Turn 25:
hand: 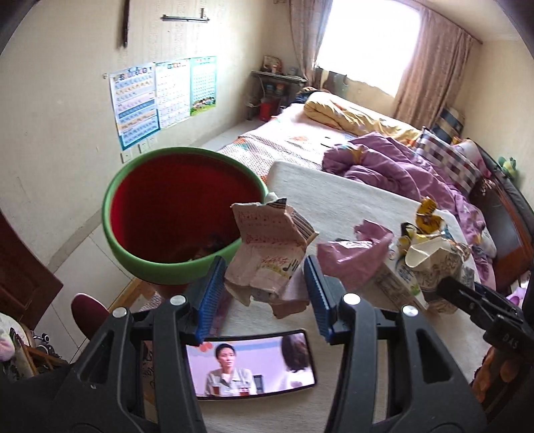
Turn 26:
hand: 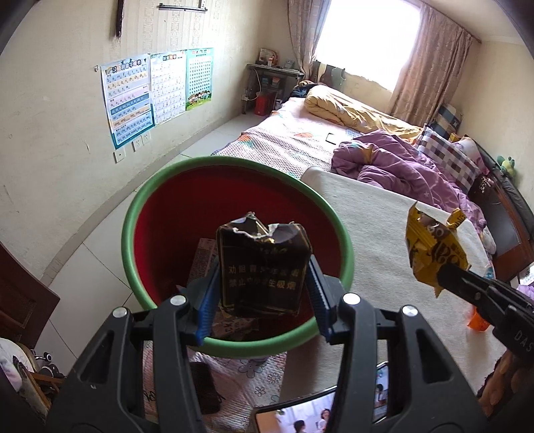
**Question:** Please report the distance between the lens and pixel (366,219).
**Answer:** Around 31.2 cm.

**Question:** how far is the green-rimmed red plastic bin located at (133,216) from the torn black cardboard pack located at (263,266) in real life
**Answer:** Around 14.8 cm.

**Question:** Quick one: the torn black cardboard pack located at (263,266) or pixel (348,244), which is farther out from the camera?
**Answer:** Pixel (348,244).

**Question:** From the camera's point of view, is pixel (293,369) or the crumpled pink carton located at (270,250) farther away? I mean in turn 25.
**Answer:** Pixel (293,369).

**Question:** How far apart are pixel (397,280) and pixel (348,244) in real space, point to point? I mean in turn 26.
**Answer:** Around 12.6 cm.

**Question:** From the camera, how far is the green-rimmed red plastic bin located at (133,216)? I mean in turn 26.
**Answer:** Around 17.3 cm.

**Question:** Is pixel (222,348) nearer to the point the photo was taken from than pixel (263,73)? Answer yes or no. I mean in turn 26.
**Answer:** Yes.

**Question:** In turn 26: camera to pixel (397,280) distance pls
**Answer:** Around 23.6 cm.

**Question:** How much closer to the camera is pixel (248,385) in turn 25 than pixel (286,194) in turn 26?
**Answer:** 14.1 cm.

